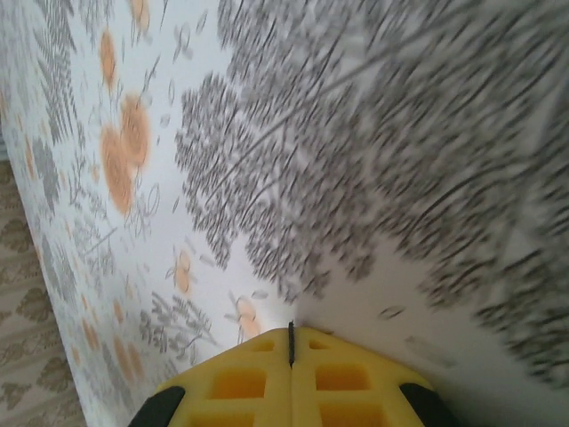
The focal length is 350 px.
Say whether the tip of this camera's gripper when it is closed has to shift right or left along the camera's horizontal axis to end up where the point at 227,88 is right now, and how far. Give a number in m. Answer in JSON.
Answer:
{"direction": "left", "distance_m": 0.018}

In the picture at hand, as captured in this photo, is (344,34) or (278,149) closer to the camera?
(344,34)

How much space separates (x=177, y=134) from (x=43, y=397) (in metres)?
0.774

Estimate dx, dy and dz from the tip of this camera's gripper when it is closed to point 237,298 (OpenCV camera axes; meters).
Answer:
(-0.018, -0.007, 0.022)

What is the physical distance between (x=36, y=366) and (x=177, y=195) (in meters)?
0.741

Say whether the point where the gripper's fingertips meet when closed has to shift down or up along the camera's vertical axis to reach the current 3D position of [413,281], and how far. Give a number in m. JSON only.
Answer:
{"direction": "up", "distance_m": 0.023}

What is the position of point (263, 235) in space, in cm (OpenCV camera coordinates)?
(-0.7, 0.6, 9.7)

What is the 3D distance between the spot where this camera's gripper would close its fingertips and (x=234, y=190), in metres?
0.046

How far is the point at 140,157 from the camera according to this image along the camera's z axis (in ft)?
0.501

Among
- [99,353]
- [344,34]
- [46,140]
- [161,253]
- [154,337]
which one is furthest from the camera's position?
[99,353]

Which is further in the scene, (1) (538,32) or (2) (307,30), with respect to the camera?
(2) (307,30)

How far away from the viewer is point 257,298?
107 millimetres

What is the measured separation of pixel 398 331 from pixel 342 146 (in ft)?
0.128

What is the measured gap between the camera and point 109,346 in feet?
1.003

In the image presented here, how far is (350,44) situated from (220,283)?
0.290 ft

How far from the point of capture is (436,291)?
0.062 metres

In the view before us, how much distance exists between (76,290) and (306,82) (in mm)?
401

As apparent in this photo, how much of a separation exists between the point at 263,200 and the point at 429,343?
0.170 ft

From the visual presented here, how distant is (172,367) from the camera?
0.603ft

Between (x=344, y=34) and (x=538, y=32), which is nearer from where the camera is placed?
(x=538, y=32)

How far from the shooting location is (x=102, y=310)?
29.5 cm

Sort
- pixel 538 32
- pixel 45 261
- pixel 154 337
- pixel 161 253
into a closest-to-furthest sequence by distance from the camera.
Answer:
pixel 538 32, pixel 161 253, pixel 154 337, pixel 45 261

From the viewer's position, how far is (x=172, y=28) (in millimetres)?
109

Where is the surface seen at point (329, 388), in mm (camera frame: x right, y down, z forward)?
(9, 37, 72)

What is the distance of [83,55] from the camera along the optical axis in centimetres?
18.4

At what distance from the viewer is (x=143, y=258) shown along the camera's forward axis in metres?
0.180

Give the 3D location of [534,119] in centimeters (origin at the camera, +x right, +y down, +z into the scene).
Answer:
(3.3, -1.2, 4.6)
